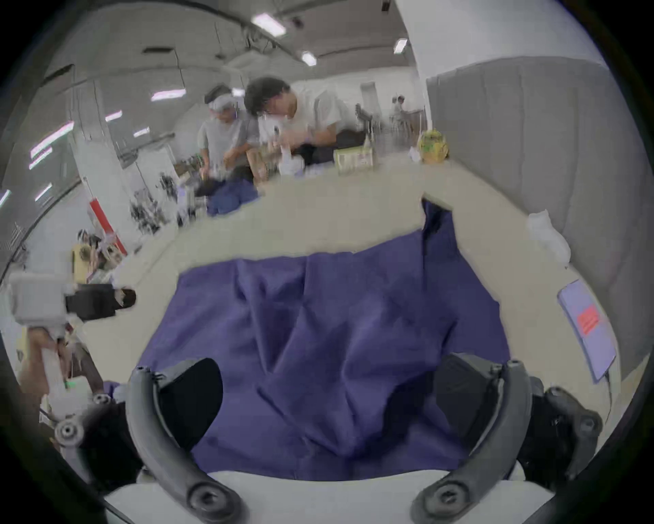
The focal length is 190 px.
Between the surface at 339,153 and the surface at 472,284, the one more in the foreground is the surface at 472,284.
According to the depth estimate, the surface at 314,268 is 11.6 inches from the camera.
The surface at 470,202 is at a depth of 14.8 inches.
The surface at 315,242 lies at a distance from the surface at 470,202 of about 15.4 inches.
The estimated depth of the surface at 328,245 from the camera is 14.9 inches.
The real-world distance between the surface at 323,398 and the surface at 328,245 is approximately 10.7 inches.
